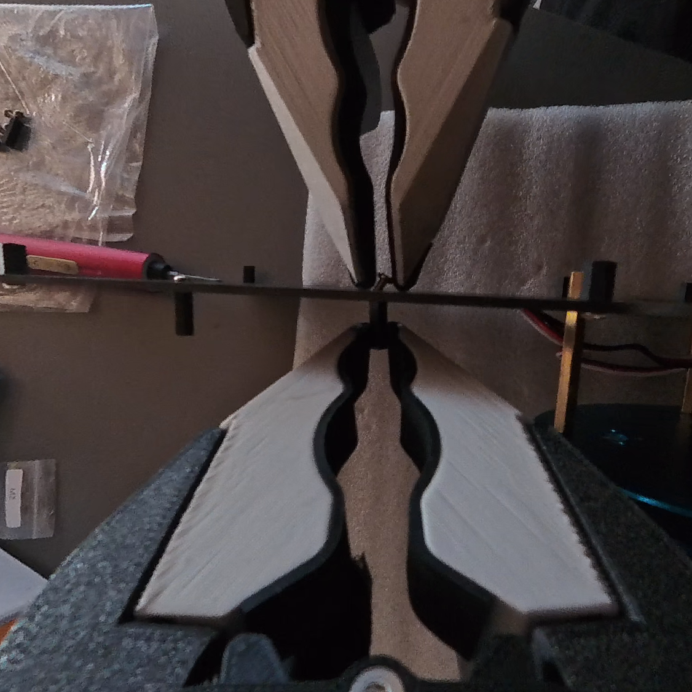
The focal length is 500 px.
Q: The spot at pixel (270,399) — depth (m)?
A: Roughly 0.10 m.
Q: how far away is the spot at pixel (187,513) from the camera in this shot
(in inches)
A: Roughly 3 in.
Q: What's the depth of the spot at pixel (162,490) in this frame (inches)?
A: Roughly 3 in.
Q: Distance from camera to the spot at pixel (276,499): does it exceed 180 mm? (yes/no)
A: No.
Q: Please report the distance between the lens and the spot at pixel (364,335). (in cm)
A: Roughly 13 cm.
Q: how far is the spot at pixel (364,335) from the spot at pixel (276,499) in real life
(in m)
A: Roughly 0.06 m.
